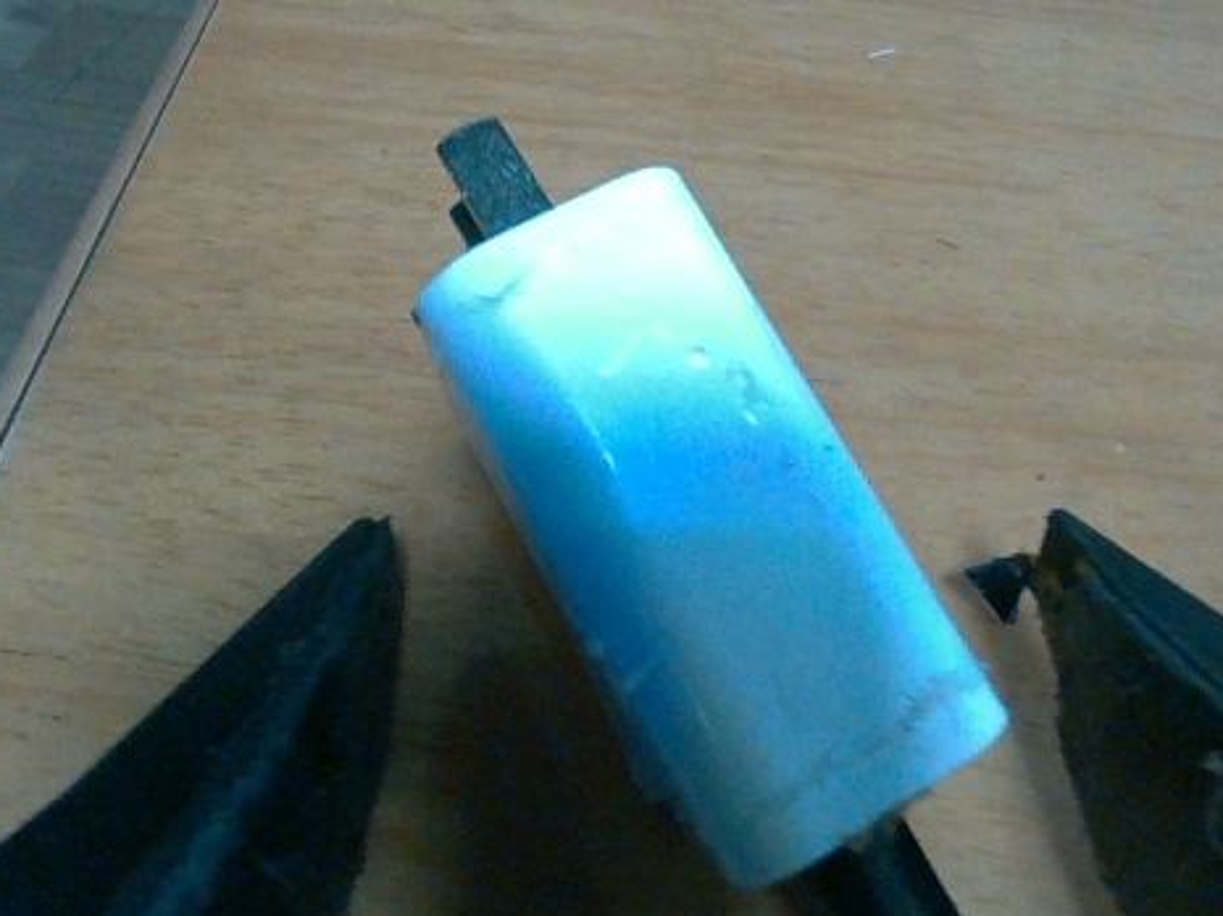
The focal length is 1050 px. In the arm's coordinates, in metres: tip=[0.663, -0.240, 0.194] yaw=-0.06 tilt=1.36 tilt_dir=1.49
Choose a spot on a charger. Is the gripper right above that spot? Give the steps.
Charger: at (682, 498)
Going straight down, the gripper lands at: (705, 542)
Error right in the picture: about -0.006 m
Error up in the picture: about -0.009 m (measured parallel to the ground, though from here the point appears above the landing spot)
Picture right, in the arm's axes = (cos(yaw), sin(yaw)) = (cos(-0.06), sin(-0.06)) = (0.998, -0.060)
Picture up, in the arm's axes = (-sin(yaw), cos(yaw)) = (0.060, 0.998)
Move = error right * picture right + error up * picture up = -0.006 * (0.998, -0.060) + (-0.009) * (0.060, 0.998) = (-0.007, -0.009) m
Goal = tip + move = (0.663, -0.240) + (-0.007, -0.009) = (0.656, -0.249) m
Length of the move = sqrt((-0.007)^2 + (-0.009)^2) = 0.011 m
Lined up (within 0.02 m)? 0.011 < 0.02, so yes
